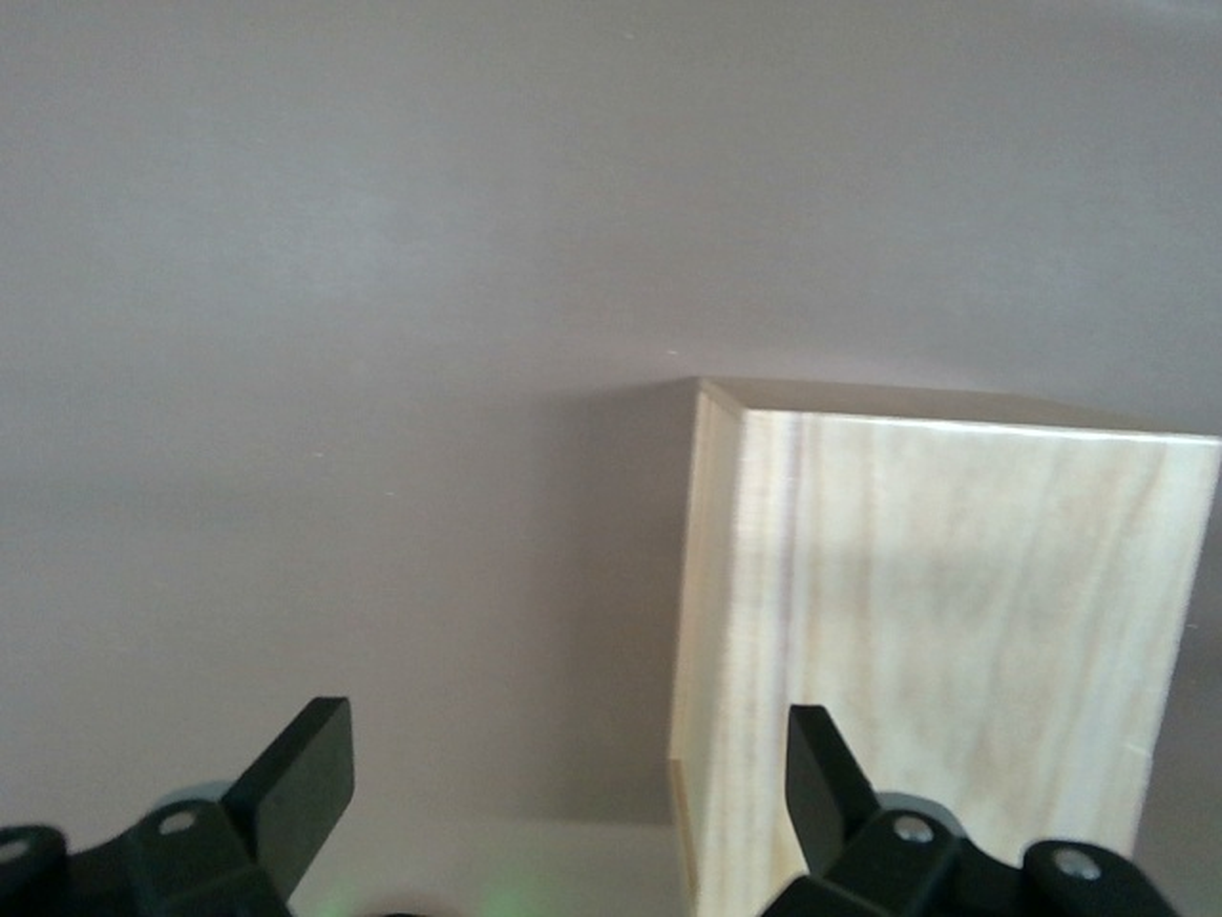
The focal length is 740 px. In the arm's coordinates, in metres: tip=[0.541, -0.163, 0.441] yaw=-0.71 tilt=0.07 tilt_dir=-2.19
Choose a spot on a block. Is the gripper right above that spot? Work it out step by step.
Block: at (951, 568)
Spot straight below the gripper: (600, 455)
Gap right in the picture ≈ 0.196 m
Gap up in the picture ≈ -0.037 m
Picture right, in the arm's axes = (cos(yaw), sin(yaw)) = (cos(-0.71), sin(-0.71)) = (0.758, -0.652)
Picture up, in the arm's axes = (-sin(yaw), cos(yaw)) = (0.652, 0.758)
Move = gap right × picture right + gap up × picture up = 0.196 × (0.758, -0.652) + (-0.037) × (0.652, 0.758) = (0.124, -0.156) m
Goal = tip + move = (0.541, -0.163) + (0.124, -0.156) = (0.665, -0.319) m
Length of the move = √(0.124² + (-0.156)²) = 0.199 m
Lined up (within 0.02 m)? 0.199 ≥ 0.02, so no
